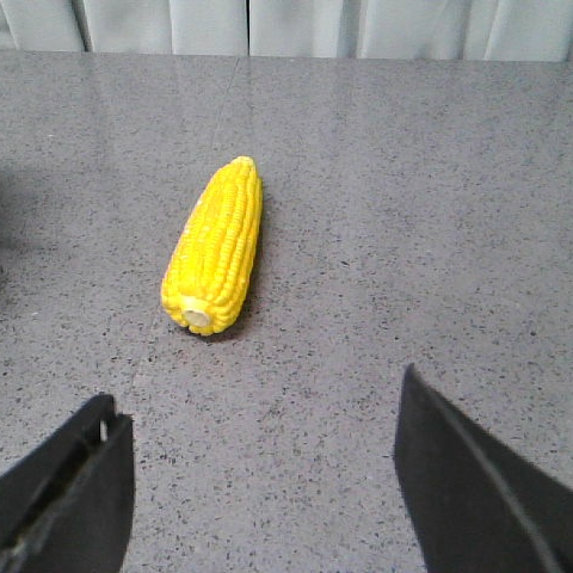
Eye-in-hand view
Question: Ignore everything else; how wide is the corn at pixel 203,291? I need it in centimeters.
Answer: ~4.8 cm

